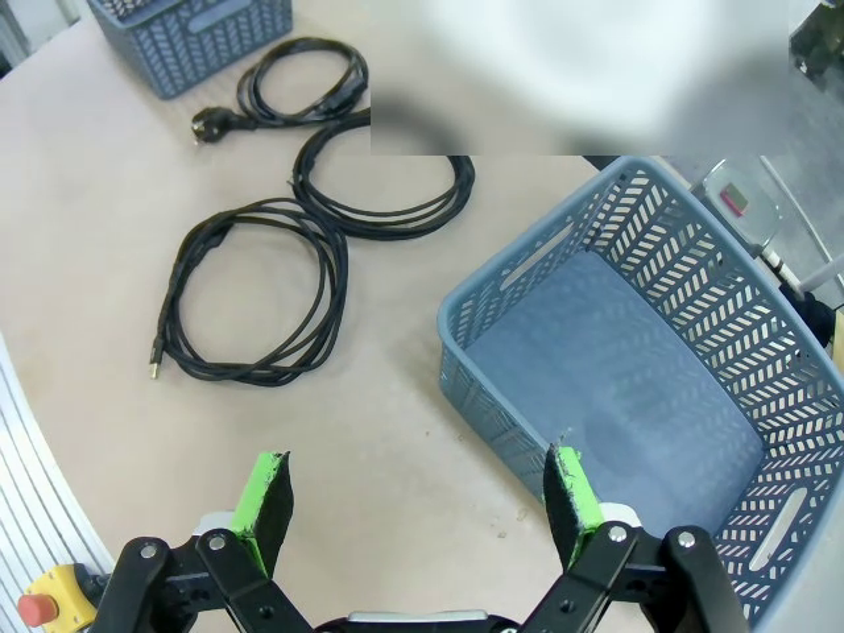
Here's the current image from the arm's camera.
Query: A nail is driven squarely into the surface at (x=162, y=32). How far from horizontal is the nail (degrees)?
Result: ~5°
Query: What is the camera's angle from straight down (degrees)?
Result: ~22°
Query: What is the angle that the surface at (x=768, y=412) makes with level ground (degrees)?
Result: ~88°
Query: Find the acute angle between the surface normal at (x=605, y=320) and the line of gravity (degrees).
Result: ~1°
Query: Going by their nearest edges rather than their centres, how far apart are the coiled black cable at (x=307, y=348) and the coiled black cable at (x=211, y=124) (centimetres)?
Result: ~8.2cm
